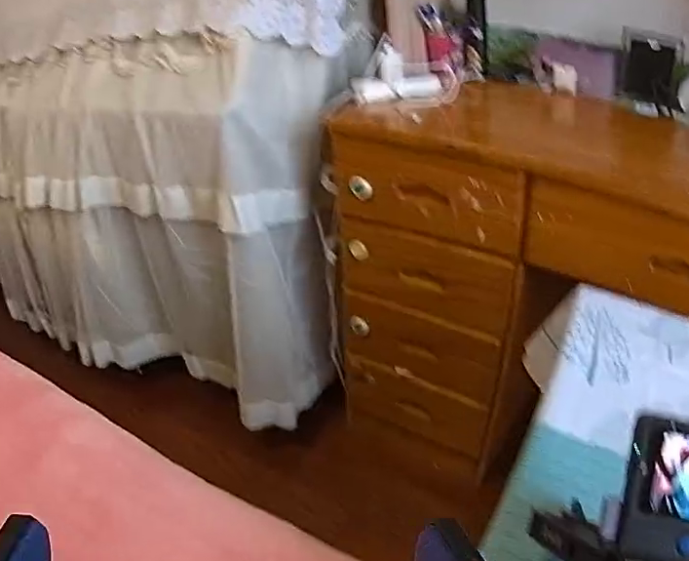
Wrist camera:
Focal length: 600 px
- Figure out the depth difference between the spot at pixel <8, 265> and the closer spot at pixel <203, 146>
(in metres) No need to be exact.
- 0.6 m more distance.
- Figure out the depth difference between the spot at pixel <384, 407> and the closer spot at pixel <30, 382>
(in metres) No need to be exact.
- 0.5 m more distance.
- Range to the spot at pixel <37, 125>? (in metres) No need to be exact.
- 1.3 m.
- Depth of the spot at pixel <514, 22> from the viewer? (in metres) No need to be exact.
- Around 1.2 m.
